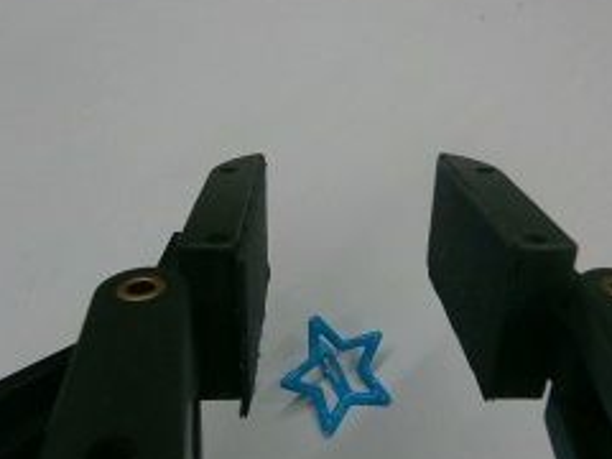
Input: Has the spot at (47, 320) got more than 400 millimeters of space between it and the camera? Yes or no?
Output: no
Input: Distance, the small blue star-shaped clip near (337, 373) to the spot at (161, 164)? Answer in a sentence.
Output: The distance separating the small blue star-shaped clip near (337, 373) and the spot at (161, 164) is roughly 99 millimeters.
